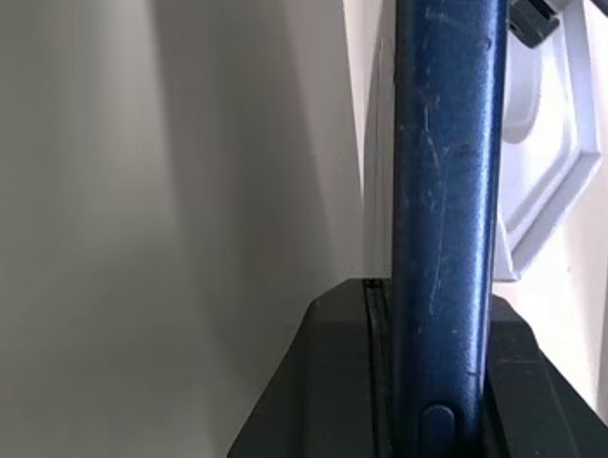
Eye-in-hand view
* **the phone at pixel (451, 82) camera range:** 64 millimeters
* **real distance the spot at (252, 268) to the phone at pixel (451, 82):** 81 millimeters
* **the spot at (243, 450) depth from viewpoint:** 65 millimeters
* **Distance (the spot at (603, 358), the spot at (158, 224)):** 305 millimeters
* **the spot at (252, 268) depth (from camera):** 138 millimeters
